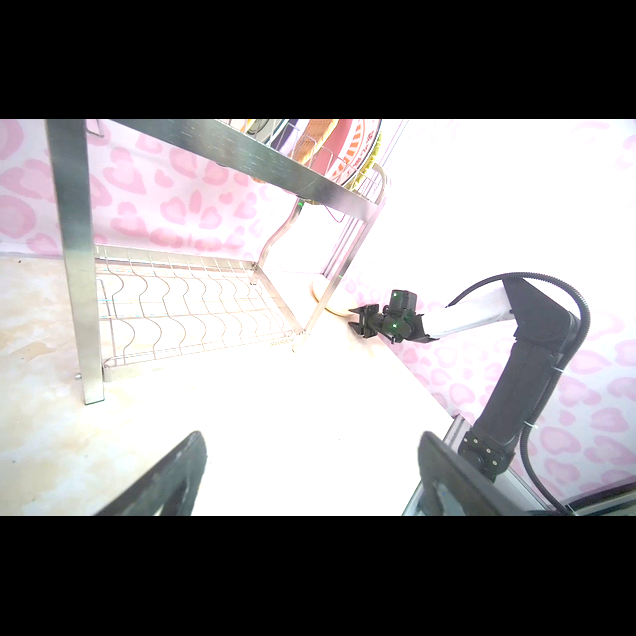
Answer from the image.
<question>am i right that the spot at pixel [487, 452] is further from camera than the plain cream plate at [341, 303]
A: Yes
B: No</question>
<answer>B</answer>
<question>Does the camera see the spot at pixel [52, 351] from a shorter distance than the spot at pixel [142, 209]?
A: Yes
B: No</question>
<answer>A</answer>
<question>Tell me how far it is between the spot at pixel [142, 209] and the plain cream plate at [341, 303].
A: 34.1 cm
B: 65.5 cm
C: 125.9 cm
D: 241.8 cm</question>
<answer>B</answer>
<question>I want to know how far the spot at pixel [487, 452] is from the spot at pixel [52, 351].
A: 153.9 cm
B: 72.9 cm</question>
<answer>B</answer>
